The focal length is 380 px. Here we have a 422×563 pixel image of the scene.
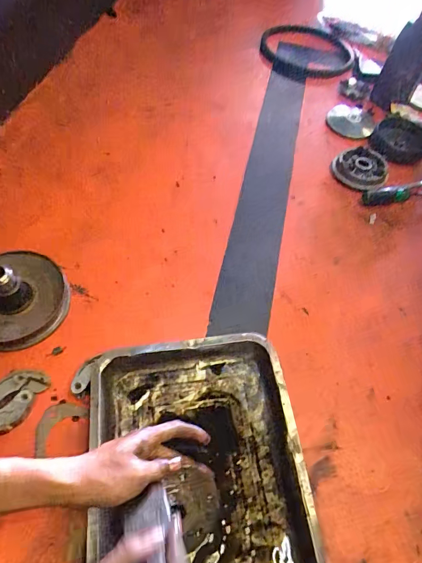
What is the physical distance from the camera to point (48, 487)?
352 mm

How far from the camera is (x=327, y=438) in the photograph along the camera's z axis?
20.72 inches

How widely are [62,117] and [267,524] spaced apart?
0.866m

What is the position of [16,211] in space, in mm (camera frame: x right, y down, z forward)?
(-396, -142, 767)

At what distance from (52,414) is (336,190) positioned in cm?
69.1

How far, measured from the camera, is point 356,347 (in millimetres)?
608

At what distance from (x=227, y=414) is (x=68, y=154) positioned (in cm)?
65.5

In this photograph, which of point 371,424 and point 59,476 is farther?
point 371,424

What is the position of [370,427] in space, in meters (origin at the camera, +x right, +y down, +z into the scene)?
(0.227, 0.208, 0.536)

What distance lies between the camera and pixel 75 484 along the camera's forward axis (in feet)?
1.172

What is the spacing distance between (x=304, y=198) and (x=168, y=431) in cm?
56.9

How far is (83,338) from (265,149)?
581 millimetres

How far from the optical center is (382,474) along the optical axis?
503 millimetres

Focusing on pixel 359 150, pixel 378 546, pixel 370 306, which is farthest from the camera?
pixel 359 150

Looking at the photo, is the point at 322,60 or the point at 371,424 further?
the point at 322,60

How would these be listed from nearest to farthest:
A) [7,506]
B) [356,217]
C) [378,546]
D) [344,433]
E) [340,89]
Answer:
[7,506] < [378,546] < [344,433] < [356,217] < [340,89]

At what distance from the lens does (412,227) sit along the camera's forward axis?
76.3cm

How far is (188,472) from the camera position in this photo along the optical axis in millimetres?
426

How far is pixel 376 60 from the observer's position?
122.0cm

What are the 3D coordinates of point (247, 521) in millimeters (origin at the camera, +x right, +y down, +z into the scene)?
(45, 294, 461)

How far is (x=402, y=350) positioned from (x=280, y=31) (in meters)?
1.200

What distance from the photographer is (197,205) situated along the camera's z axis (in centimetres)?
76.9

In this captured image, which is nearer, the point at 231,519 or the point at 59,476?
the point at 59,476
